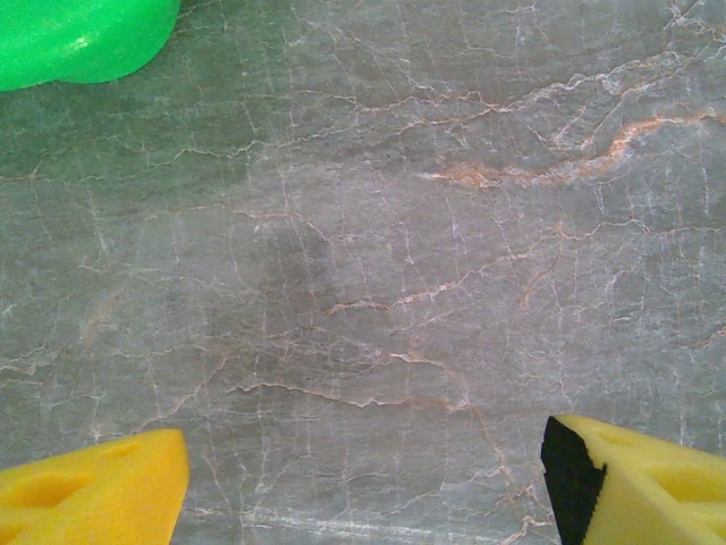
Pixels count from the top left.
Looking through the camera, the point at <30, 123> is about 17 cm away.
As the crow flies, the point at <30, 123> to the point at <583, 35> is 24 cm.
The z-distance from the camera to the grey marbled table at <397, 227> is 19 cm.
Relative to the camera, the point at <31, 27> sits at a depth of 8 cm.
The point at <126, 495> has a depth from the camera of 7 cm.
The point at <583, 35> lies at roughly 20 cm from the camera.
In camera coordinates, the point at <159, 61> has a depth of 18 cm.
